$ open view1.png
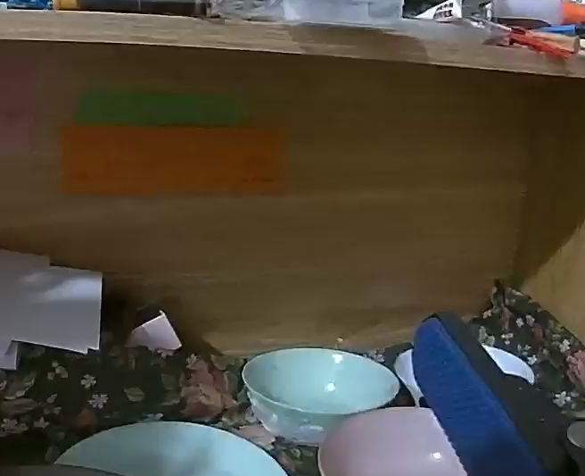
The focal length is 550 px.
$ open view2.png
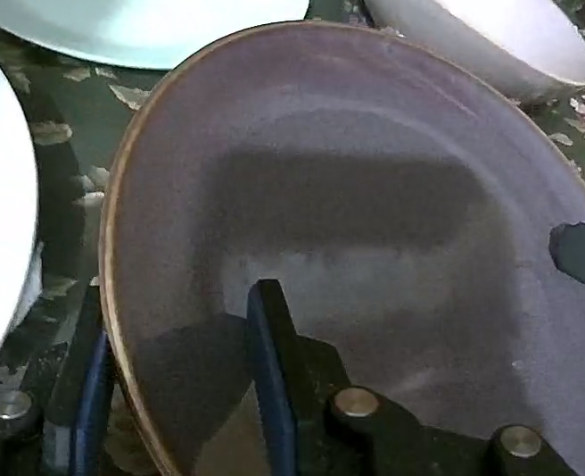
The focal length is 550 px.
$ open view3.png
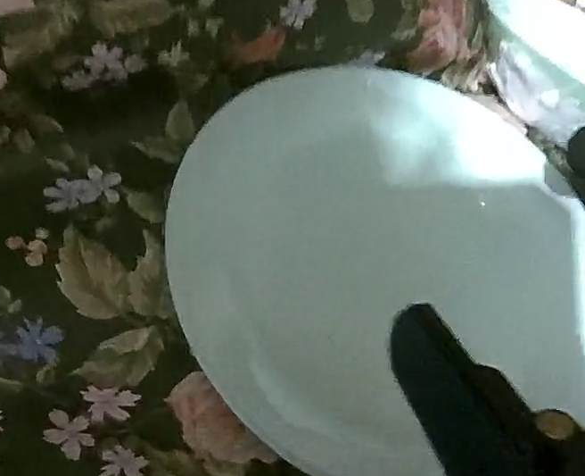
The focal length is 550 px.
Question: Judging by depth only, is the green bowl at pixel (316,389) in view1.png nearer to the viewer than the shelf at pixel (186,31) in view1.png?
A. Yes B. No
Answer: B

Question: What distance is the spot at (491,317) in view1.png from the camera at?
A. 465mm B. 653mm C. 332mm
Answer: B

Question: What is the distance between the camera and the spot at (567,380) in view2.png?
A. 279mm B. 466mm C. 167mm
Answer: C

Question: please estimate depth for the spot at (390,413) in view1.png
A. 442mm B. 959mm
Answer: A

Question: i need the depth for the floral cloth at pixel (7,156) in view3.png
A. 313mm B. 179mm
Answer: B

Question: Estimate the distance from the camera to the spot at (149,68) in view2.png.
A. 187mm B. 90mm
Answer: A

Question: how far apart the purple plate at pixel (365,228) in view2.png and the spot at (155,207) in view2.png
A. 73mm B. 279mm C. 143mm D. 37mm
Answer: A

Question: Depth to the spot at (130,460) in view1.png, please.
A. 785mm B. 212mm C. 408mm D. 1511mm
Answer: C

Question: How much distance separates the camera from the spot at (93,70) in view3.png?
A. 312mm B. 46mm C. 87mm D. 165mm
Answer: D

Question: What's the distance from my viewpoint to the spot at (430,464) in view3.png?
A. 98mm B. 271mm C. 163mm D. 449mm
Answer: C

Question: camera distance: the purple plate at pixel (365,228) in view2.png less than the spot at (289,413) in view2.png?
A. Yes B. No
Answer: B

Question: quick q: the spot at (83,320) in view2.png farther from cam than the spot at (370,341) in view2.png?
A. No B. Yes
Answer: A

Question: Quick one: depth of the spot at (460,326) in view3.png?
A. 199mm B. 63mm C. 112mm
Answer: A

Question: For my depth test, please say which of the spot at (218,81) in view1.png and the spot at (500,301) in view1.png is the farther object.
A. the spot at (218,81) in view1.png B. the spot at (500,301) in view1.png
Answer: B

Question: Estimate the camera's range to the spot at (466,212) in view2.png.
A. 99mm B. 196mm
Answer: B

